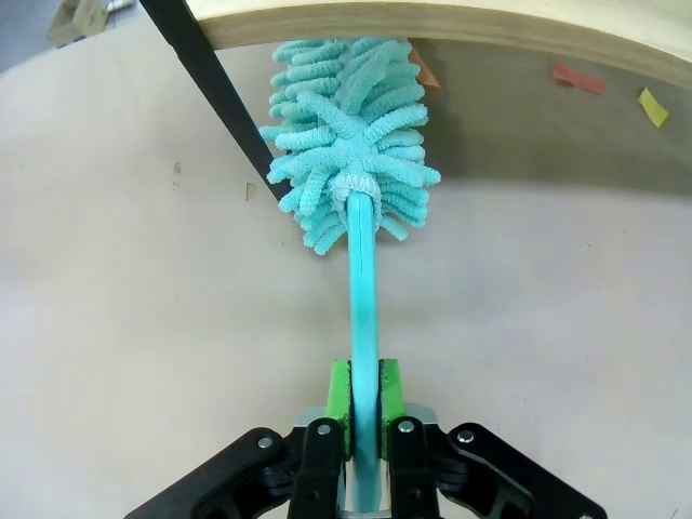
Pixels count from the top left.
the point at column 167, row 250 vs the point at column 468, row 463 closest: The point at column 468, row 463
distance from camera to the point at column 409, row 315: 21.9 centimeters
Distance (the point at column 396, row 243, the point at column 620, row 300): 14.5 centimeters
